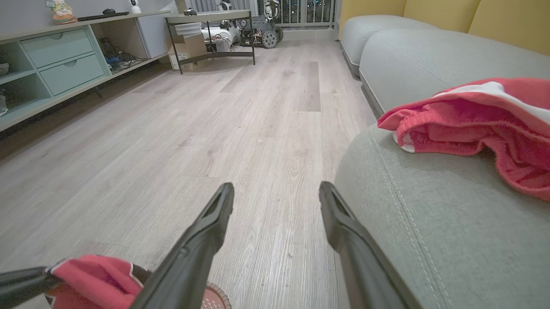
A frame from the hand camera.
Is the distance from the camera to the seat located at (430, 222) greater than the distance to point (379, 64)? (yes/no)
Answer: No.
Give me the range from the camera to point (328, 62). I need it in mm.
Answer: 2100 mm.
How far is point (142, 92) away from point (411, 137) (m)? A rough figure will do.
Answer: 1.93 m.
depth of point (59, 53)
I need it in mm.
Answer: 1164 mm.
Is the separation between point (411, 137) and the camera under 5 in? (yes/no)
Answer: No.
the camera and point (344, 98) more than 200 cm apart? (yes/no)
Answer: No.
